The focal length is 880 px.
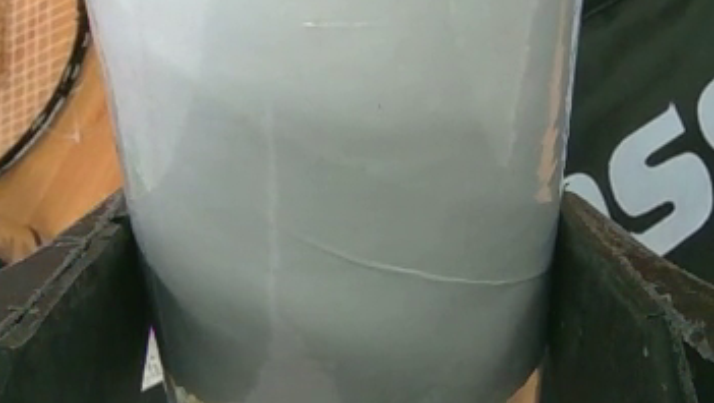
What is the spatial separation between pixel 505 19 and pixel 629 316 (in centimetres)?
3.7

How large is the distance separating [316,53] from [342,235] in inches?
0.89

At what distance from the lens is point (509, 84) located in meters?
0.094

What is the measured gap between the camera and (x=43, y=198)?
1.602 ft

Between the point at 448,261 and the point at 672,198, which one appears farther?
the point at 672,198

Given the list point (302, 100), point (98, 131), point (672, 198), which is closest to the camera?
point (302, 100)

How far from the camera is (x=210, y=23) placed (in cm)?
8.6

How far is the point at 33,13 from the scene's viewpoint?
1.760 ft

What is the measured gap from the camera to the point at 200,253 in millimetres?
107

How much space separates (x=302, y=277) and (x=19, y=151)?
440 mm

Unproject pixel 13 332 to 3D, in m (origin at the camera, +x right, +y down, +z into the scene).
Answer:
(-0.033, 0.013, 0.087)

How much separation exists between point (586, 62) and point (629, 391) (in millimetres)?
285

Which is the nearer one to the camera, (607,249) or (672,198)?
(607,249)

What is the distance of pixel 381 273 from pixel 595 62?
28.8 cm

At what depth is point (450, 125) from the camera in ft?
0.306

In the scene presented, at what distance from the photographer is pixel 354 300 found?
0.105 m

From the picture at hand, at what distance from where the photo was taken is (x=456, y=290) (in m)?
0.108

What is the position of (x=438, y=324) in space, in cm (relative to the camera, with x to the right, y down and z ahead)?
(1.0, 1.5, 11.0)

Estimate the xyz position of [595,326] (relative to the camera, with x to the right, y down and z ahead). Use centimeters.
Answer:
(3.0, 1.6, 11.4)

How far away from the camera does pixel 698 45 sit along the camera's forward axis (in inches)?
13.90

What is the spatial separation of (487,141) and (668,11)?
297 mm

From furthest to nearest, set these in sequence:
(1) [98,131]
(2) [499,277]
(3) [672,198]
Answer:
(1) [98,131]
(3) [672,198]
(2) [499,277]

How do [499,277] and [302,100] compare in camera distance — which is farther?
[499,277]
